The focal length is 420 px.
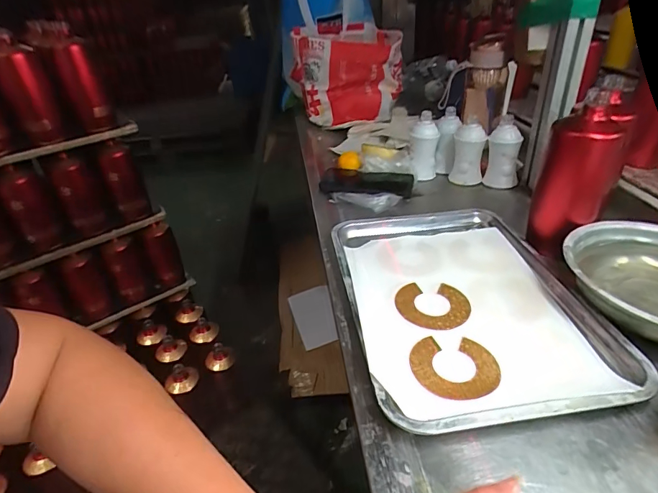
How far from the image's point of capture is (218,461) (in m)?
0.257

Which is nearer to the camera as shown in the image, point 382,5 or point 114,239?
point 114,239

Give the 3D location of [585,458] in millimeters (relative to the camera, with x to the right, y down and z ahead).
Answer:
(204, 169, 332)

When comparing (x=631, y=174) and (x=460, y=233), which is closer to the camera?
(x=460, y=233)

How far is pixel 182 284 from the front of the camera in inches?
47.52

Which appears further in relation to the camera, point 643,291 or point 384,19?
point 384,19

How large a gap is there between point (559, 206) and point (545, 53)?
0.891ft

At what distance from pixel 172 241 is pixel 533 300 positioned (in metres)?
0.967

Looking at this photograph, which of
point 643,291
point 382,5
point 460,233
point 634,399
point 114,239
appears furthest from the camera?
point 382,5

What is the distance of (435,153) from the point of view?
0.780m

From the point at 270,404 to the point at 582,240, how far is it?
0.895 metres

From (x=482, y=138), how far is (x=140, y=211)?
2.763 feet

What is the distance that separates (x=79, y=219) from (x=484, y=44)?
1004 millimetres

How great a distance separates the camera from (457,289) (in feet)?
1.663

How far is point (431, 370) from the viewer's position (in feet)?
1.328

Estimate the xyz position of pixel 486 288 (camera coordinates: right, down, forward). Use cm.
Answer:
(19.4, 5.2, 51.3)

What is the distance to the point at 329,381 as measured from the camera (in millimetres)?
1142

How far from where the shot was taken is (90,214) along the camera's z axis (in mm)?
1063

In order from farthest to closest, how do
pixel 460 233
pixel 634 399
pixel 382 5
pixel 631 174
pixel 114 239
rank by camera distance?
1. pixel 382 5
2. pixel 114 239
3. pixel 631 174
4. pixel 460 233
5. pixel 634 399

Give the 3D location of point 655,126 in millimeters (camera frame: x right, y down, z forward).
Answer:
(546, -200, 694)

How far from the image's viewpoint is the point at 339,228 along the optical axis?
23.94 inches

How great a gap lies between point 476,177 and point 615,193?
0.724 ft

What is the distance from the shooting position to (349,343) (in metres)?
0.434
